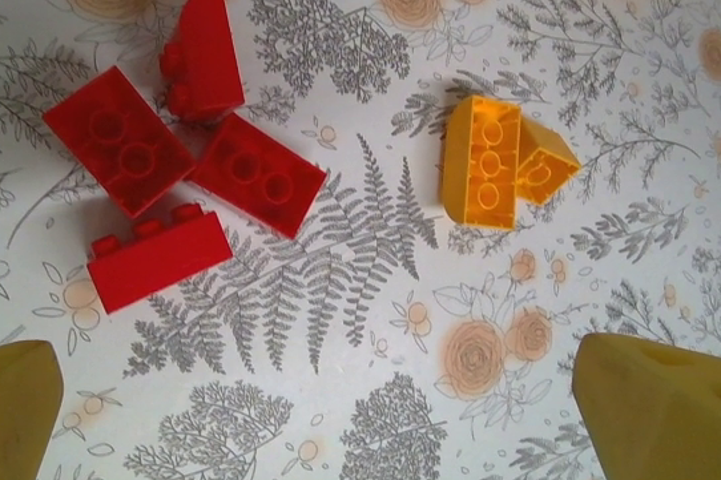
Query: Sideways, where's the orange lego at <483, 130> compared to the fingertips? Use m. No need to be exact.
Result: 0.09 m right.
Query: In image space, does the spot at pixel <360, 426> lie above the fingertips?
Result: No.
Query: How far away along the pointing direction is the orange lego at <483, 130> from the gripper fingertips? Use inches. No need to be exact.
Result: 7 in.
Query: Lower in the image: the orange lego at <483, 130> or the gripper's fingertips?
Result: The gripper's fingertips.
